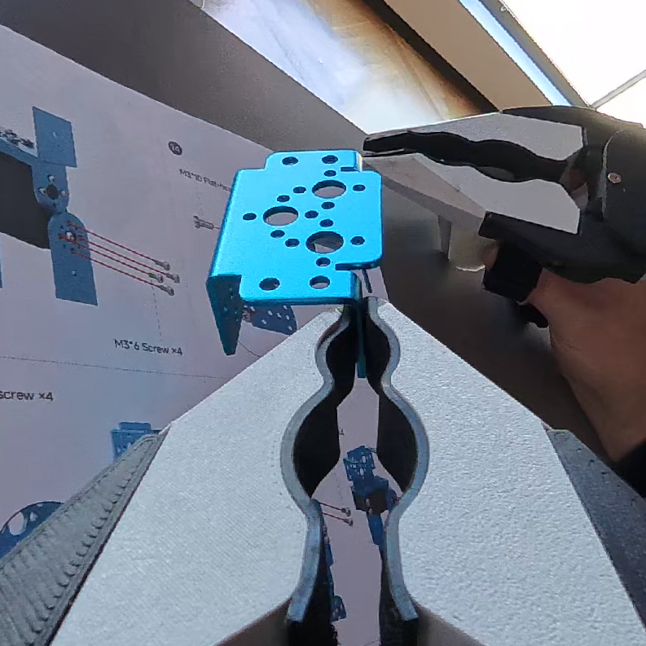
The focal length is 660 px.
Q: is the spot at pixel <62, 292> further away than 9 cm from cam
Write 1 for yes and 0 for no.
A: 1
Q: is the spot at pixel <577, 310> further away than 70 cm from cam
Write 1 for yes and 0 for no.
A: 0
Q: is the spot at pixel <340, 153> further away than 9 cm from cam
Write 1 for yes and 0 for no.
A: 1
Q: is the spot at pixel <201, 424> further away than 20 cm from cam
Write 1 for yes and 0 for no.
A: 0
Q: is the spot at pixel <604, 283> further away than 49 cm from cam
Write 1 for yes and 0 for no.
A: 0
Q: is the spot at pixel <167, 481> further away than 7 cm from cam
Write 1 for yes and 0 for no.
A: 1
